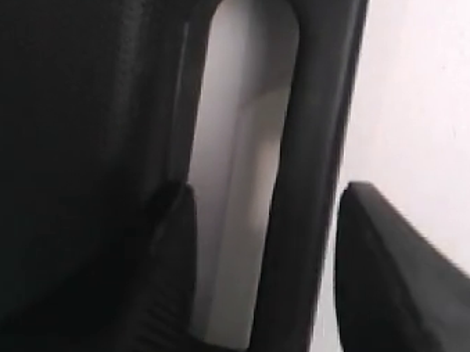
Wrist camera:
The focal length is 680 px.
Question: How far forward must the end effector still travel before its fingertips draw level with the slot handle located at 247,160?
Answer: 69 millimetres in the pointing direction.

